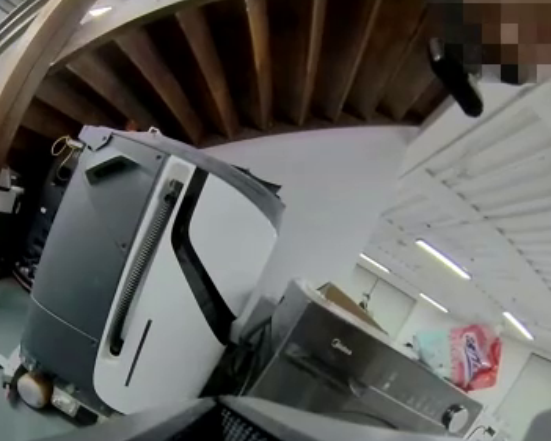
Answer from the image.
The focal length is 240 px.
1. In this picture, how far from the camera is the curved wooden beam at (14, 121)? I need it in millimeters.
About 638 mm.
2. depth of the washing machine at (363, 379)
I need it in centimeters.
About 42.2 cm.
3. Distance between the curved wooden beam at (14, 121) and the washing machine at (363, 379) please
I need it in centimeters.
About 152.1 cm.
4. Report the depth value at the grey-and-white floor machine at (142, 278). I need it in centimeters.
About 52.3 cm.
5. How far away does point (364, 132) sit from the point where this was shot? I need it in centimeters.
About 203.4 cm.
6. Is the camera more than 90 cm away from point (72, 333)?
Nope.
